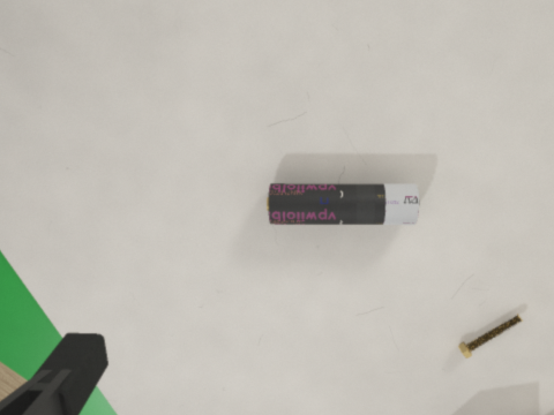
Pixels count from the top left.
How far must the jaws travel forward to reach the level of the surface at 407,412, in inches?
The surface at 407,412: 5.0 in.
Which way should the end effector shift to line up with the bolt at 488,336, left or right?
Right!
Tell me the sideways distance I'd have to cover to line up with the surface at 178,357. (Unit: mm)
About 81 mm left.
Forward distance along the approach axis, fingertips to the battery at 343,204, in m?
0.107 m from the fingertips.
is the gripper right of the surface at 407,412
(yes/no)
no
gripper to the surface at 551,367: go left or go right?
It's right for the surface at 551,367.
